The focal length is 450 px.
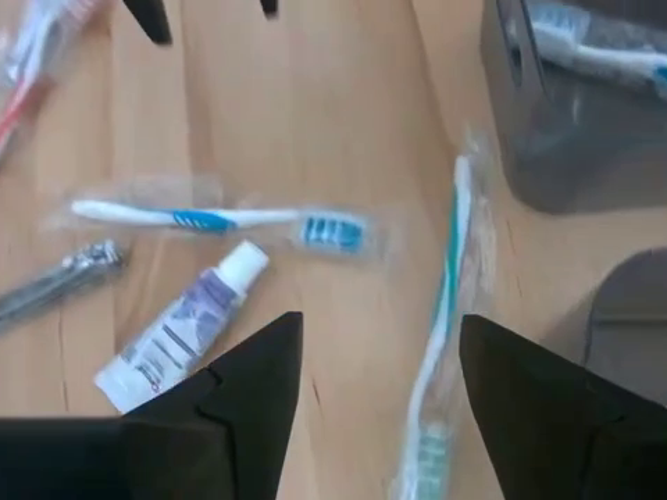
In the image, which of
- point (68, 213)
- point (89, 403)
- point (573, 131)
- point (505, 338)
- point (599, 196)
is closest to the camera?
point (505, 338)

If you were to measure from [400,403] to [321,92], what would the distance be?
167 mm

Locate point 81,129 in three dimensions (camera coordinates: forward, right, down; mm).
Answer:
(266, -147, -70)

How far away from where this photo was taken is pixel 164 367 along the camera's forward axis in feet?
0.687

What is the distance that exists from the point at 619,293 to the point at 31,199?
0.295m

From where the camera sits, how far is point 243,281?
20.9cm

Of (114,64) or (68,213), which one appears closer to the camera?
(68,213)

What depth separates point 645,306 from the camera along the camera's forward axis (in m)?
0.185

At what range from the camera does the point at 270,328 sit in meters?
0.095

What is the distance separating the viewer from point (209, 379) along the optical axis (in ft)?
0.233

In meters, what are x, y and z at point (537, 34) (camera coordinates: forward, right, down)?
(0.220, 0.101, -0.107)

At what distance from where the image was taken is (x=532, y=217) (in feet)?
0.699

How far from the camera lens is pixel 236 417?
6.2 centimetres

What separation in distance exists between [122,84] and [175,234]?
10.5 cm

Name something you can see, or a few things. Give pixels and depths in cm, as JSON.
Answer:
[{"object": "green-handled wrapped toothbrush", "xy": [441, 334], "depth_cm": 19.8}, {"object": "blue-bristled toothbrush", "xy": [213, 220], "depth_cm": 22.8}, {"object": "nail clipper", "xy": [53, 285], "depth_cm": 23.1}, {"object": "white tube", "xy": [178, 334], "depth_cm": 20.8}, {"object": "red toothbrush", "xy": [11, 104], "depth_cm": 27.4}]

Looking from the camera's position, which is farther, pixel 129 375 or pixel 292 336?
pixel 129 375

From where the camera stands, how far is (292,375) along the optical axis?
0.092m

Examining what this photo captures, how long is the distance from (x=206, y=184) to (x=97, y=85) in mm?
101
